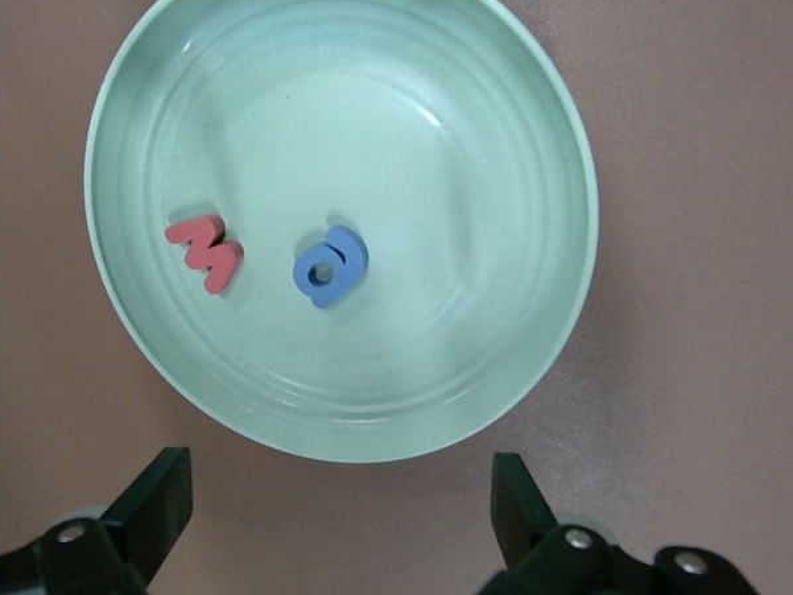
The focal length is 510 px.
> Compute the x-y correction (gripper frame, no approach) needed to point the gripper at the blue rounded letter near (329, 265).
0.009 meters to the left; 0.065 meters up
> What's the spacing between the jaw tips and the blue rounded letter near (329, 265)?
0.088 meters
